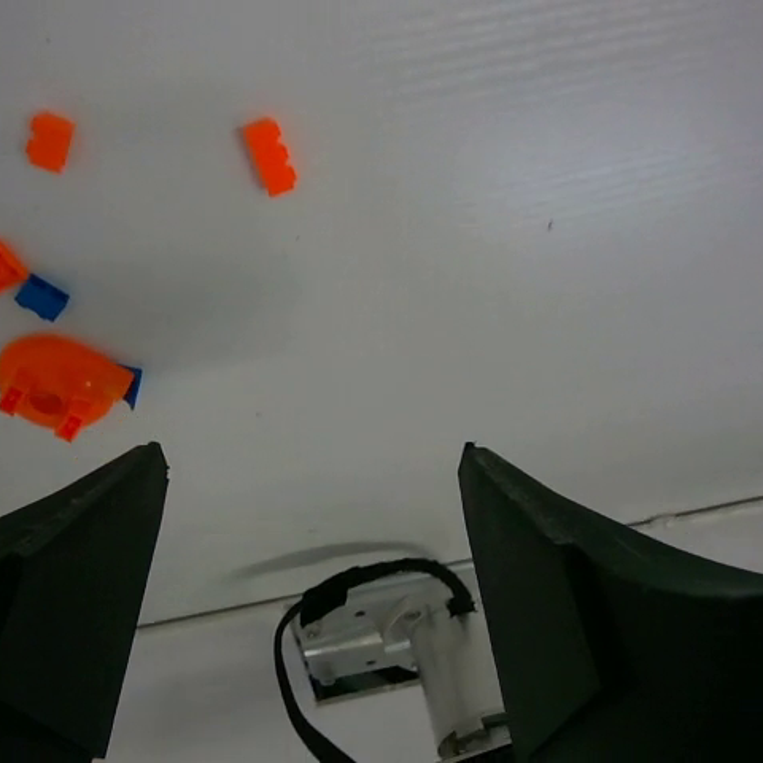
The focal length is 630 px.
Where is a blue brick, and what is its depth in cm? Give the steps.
Pixel: (42, 296)
Opposite edges: (22, 286), (62, 310)
Span in pixels = √((62 − 22)² + (310 − 286)²) = 47 px
Physical span ≈ 1.6 cm
Distance = focal length × physical span / span in pixels = 630 × 1.6 / 47 = 21.4 cm
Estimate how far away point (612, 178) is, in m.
0.237
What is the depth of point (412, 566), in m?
0.339
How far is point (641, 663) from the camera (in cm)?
6.3
